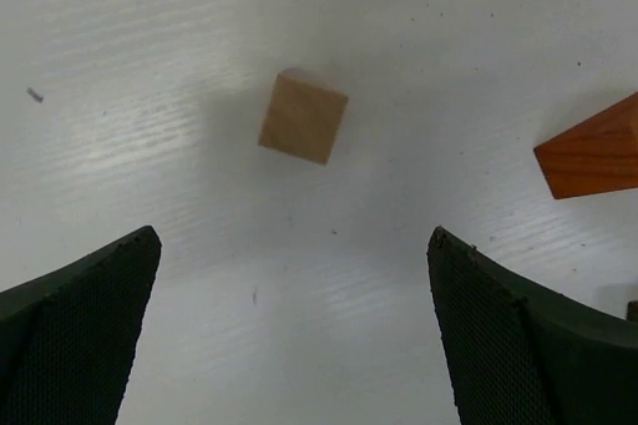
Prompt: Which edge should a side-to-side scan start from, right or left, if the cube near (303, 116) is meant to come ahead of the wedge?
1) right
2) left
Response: 2)

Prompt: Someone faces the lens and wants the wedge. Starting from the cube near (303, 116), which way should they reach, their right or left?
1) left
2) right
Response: 1)

